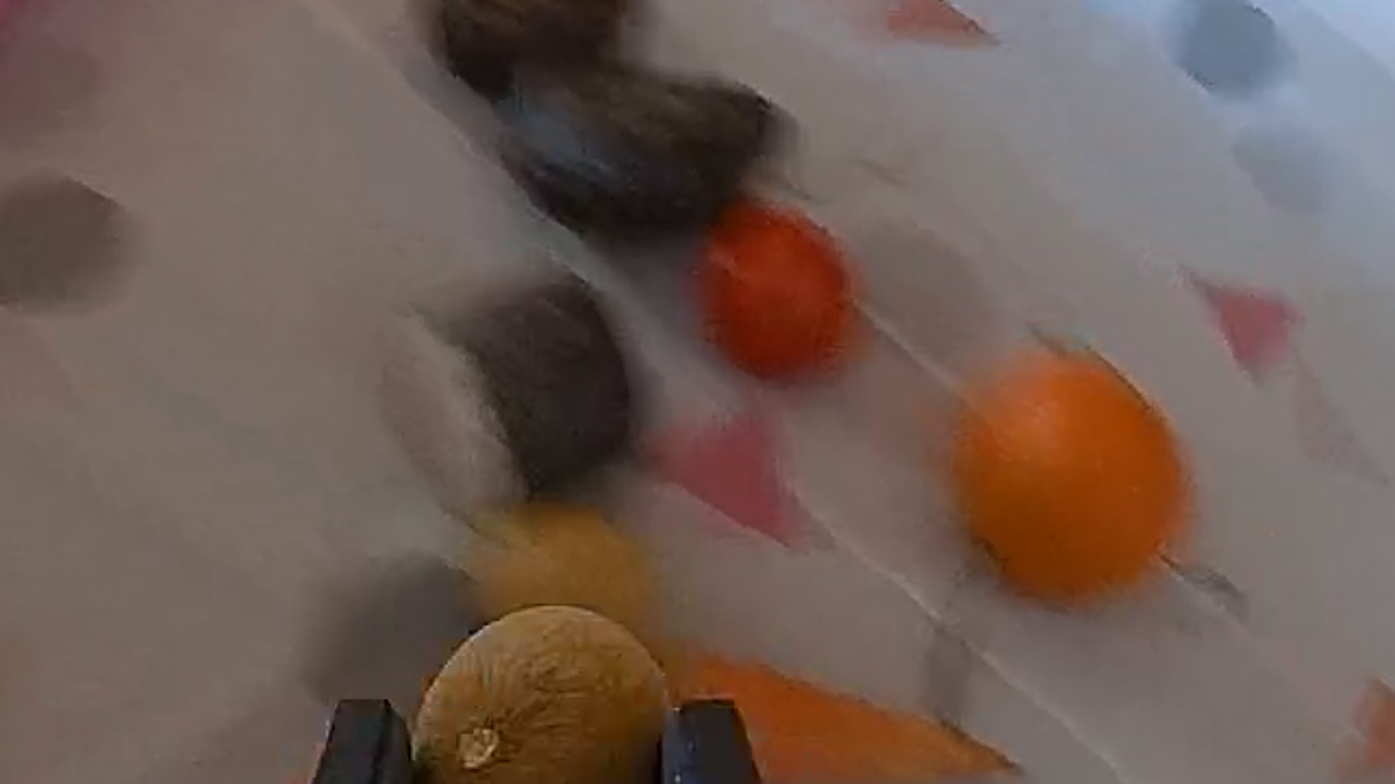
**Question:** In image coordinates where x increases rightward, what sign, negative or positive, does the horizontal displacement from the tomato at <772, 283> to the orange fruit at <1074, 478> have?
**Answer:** positive

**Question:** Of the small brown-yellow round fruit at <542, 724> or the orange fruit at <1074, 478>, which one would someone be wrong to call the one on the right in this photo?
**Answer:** the small brown-yellow round fruit

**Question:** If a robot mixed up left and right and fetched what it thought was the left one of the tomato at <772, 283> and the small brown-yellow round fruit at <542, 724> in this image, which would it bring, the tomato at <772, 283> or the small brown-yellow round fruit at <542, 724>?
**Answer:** the tomato

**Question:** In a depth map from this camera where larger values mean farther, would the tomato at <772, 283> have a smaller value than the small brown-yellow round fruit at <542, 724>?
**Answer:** no

